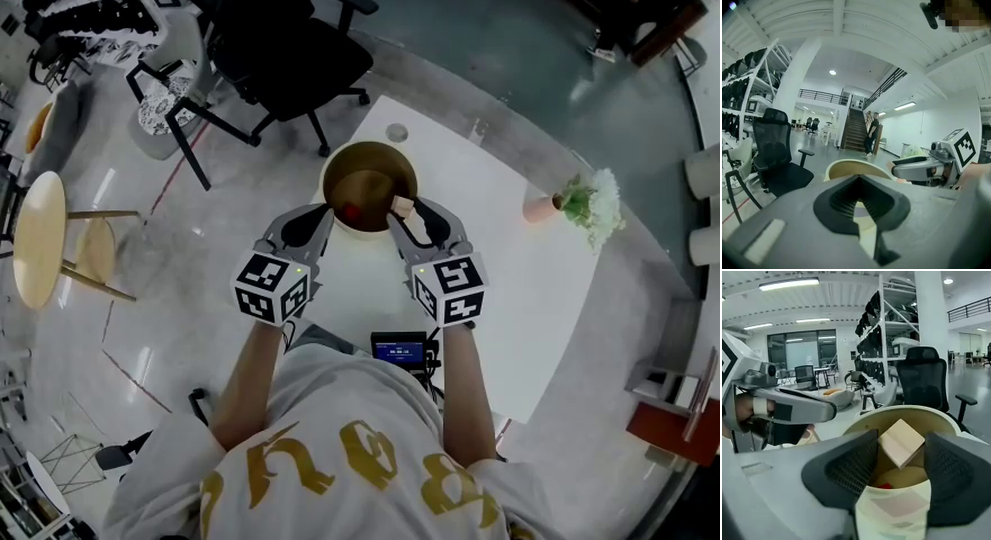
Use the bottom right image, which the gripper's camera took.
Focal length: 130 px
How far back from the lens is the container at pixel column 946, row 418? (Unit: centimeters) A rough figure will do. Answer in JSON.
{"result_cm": 17}
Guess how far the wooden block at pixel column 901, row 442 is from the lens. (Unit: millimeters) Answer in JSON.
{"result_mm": 103}
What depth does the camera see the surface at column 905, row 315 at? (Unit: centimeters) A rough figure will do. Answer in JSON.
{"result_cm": 111}
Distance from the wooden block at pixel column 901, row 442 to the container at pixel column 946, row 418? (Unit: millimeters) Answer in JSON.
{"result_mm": 119}
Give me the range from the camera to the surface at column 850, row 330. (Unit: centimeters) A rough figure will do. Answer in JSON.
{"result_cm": 438}
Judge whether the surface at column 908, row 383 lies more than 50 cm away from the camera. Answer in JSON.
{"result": true}
